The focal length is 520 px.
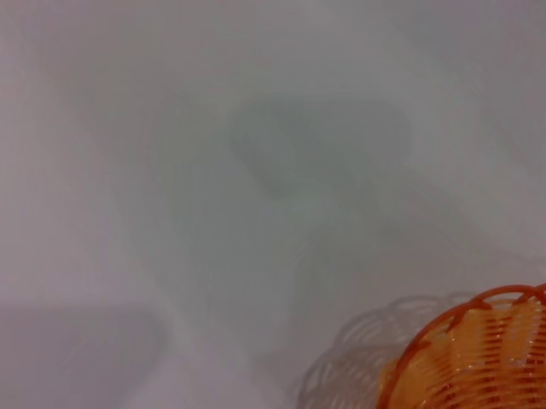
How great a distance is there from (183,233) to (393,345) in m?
0.11

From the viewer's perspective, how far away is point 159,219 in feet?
0.78

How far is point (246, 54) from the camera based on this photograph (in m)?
0.29

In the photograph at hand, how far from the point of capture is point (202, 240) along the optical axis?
0.786 ft

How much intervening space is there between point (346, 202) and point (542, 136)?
0.15 m

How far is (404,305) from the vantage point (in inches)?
10.00

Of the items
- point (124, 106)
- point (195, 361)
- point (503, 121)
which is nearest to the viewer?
point (195, 361)

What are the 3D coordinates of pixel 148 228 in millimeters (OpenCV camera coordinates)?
(-54, 10, 235)

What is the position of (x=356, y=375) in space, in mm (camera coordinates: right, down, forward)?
(39, 75, 232)

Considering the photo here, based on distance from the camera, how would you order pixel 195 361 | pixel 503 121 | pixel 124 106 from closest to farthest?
pixel 195 361
pixel 124 106
pixel 503 121

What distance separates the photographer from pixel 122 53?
0.893ft

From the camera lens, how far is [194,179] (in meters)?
0.25

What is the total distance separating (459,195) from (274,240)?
116mm

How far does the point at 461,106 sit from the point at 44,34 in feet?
0.79

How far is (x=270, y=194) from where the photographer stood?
0.26m

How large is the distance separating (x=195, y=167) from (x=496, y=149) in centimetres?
18.5

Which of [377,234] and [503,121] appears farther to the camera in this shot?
[503,121]

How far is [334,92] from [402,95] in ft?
0.15

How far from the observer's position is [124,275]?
223 mm

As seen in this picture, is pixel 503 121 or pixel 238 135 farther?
pixel 503 121

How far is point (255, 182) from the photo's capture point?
0.855 ft

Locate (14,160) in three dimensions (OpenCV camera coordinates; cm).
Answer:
(-11.1, -2.1, 23.2)
